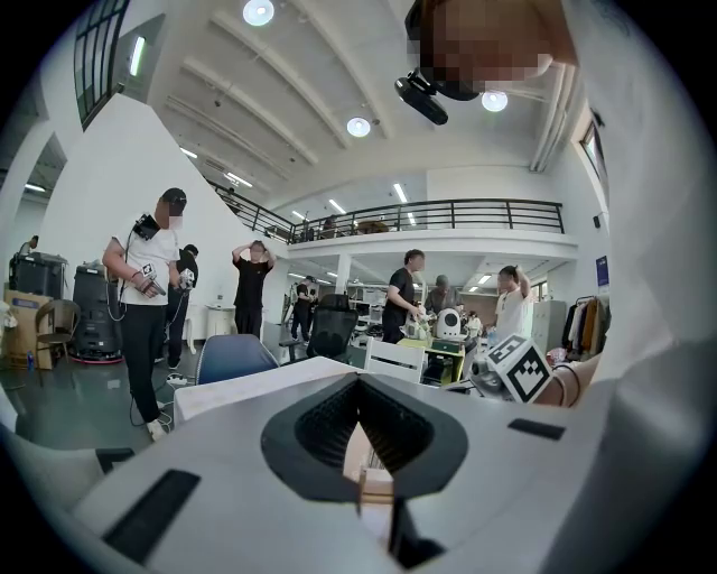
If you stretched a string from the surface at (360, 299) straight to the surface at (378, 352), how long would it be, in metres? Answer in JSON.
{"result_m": 3.106}
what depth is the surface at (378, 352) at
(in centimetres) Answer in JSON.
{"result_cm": 103.7}
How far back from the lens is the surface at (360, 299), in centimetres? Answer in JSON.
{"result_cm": 413.9}
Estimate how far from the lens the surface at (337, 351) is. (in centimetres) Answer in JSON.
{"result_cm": 155.9}
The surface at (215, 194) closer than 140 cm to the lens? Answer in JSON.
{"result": false}
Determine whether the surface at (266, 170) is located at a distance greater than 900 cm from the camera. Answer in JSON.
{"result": false}
